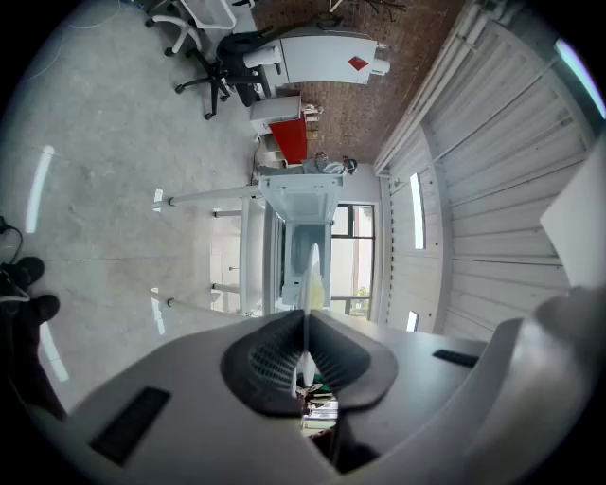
How far would I have to move to get from the spot at (x=377, y=193) to the spot at (x=364, y=270) in a straight line (feet)? Answer in JSON. -> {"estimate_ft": 6.5}
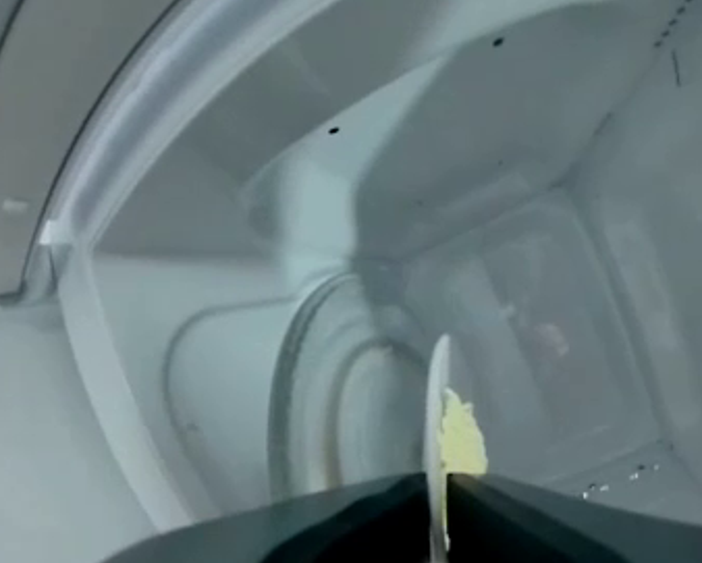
How far would I have to move to get from the spot at (x=524, y=300) to the spot at (x=466, y=333) in a straight line (feet)? Answer in JSON. -> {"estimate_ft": 0.2}
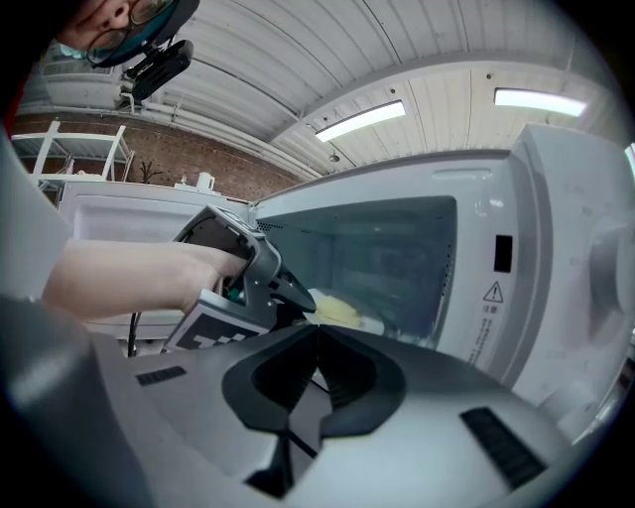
How far would I have to move to get from the spot at (x=367, y=143) to the spot at (x=243, y=168) in a straight line (feet)? Answer in JSON. -> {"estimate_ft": 6.8}
